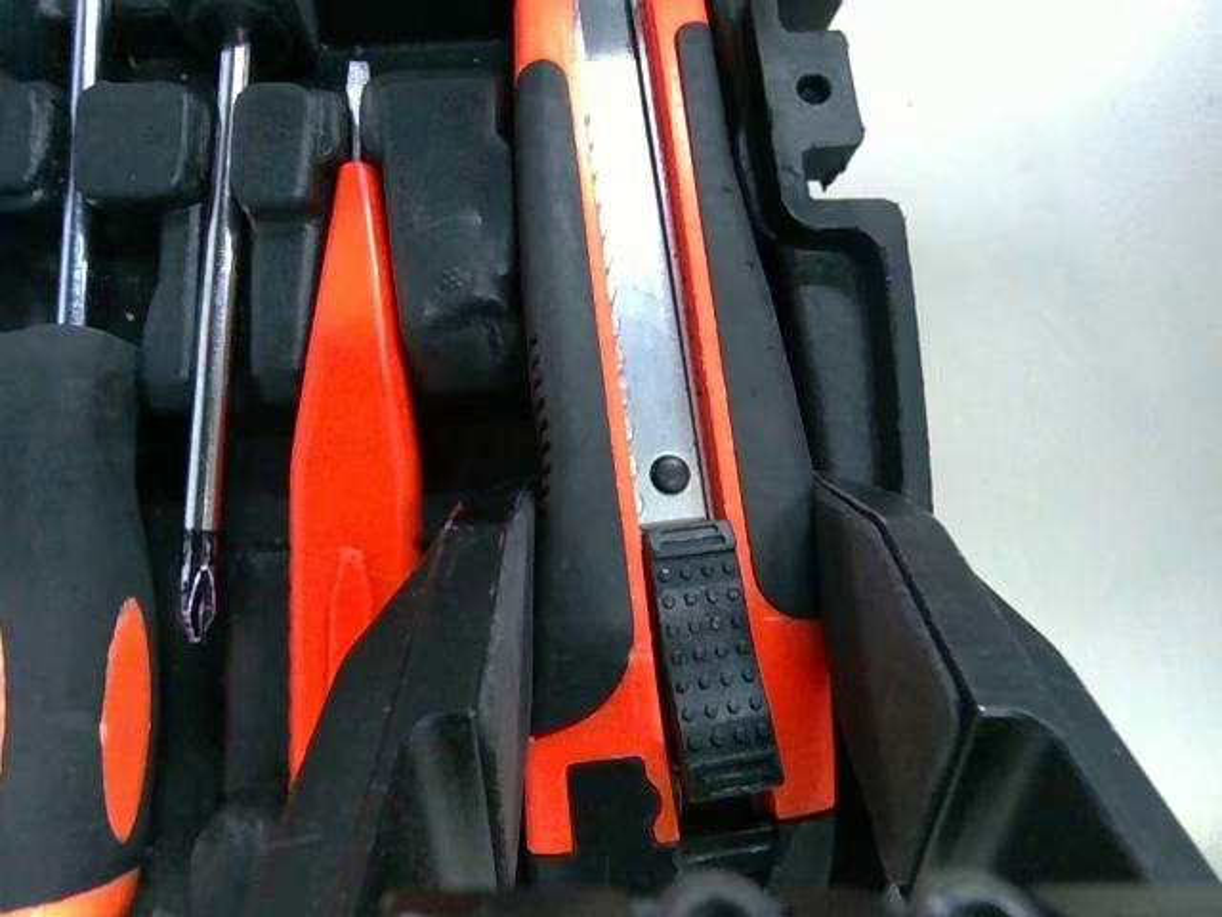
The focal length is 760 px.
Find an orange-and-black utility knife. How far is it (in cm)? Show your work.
Position in the image: (684, 692)
Endpoints: (541, 444), (805, 440)
Apparent size = √((805 - 541)² + (444 - 440)²) = 264 px
True size ≈ 3.4 cm
Distance from the camera = focal length × true size / apparent size = 760 × 3.4 / 264 = 9.8 cm
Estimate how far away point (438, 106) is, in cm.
10.8
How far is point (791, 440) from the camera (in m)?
0.097
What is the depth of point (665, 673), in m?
0.092
